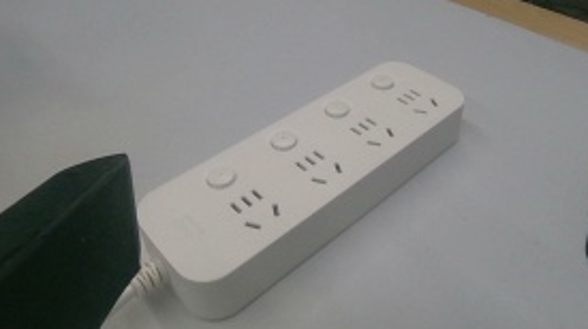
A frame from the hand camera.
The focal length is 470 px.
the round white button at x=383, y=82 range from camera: 0.305m
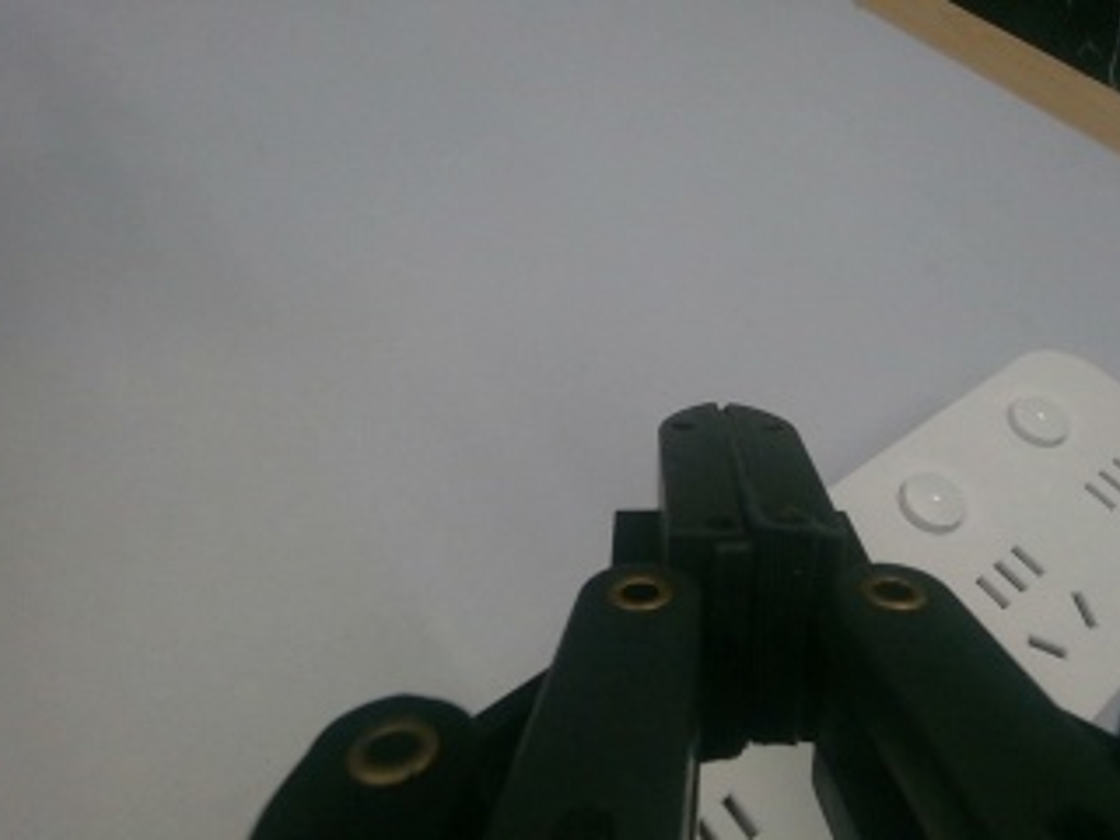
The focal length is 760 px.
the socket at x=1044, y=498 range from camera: 0.177m
